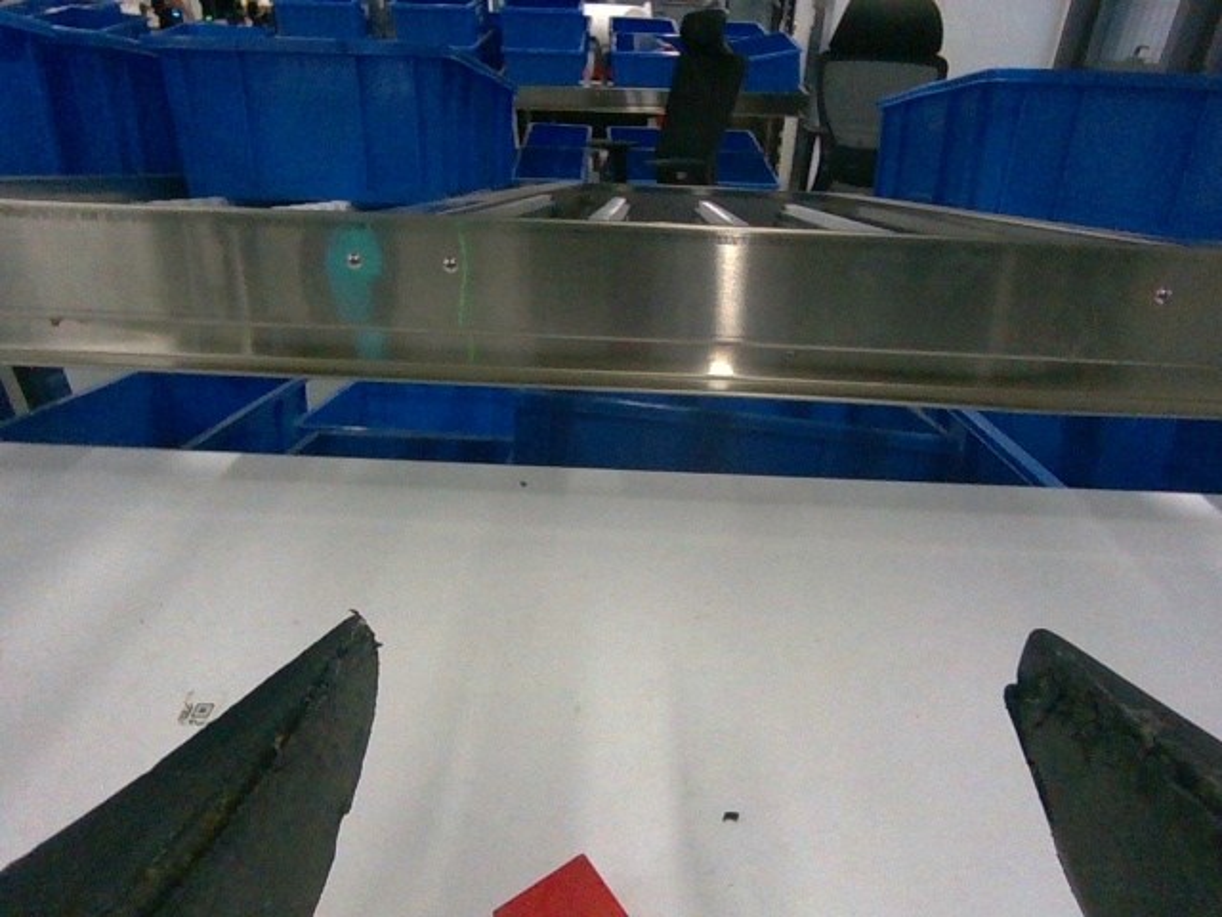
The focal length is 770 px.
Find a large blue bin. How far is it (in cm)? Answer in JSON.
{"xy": [396, 94], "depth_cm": 87.3}
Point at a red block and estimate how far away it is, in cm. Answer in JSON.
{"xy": [575, 889], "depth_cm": 23.4}
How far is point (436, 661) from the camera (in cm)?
37.8
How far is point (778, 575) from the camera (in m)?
0.447
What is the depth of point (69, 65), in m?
0.838
